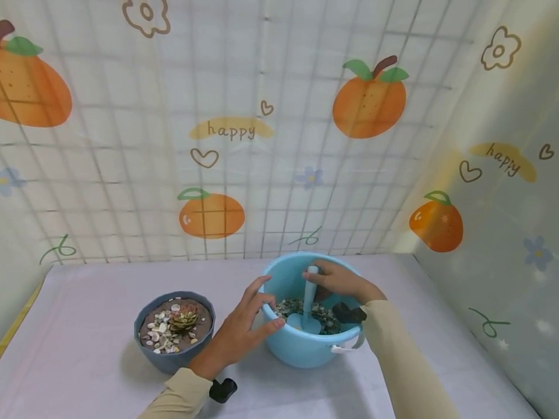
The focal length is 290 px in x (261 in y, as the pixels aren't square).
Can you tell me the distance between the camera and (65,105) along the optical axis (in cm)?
48.8

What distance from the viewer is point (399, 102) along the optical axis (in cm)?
57.4

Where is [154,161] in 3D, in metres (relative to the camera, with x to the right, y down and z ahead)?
(-0.256, -0.109, 0.593)

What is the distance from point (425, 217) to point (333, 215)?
0.259m

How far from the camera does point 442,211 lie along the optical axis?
75.3 centimetres

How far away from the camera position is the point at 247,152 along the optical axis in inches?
23.90

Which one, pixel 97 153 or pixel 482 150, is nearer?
pixel 97 153

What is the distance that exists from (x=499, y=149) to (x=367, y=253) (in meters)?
0.458

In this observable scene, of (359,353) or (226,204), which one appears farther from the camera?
(226,204)

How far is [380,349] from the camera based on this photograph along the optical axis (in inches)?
16.59

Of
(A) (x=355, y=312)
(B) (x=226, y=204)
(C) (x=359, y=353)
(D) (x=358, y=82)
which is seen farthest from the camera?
(B) (x=226, y=204)

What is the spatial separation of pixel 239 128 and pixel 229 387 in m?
0.508

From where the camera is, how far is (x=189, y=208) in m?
0.681

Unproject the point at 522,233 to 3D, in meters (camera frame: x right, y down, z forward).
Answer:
(0.466, 0.051, 0.550)

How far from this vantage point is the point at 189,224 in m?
0.715

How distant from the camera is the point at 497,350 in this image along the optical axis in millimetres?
621

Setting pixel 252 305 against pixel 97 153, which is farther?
pixel 97 153

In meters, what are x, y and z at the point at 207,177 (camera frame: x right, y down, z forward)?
(-0.158, -0.078, 0.630)

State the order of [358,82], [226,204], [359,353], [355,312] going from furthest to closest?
[226,204] > [359,353] > [358,82] > [355,312]

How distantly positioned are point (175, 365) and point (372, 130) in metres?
0.610

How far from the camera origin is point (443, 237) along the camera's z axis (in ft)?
2.477

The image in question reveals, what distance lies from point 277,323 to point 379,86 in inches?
19.88

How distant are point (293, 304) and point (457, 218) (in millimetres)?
467
